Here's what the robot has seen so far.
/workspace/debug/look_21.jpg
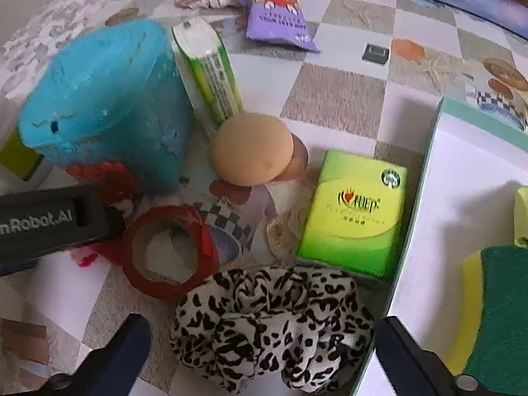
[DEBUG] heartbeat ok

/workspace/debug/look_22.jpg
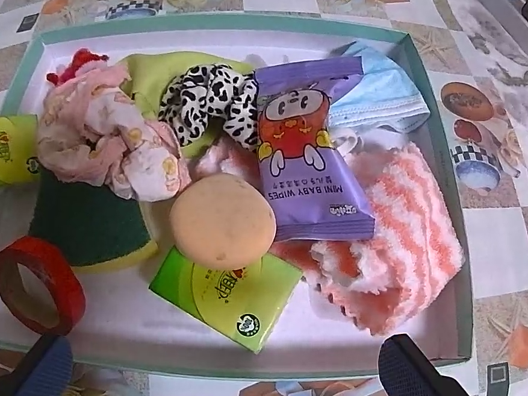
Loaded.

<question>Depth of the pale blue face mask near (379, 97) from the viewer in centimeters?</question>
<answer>21.2 cm</answer>
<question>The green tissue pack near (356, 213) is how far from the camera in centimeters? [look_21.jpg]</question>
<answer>14.4 cm</answer>
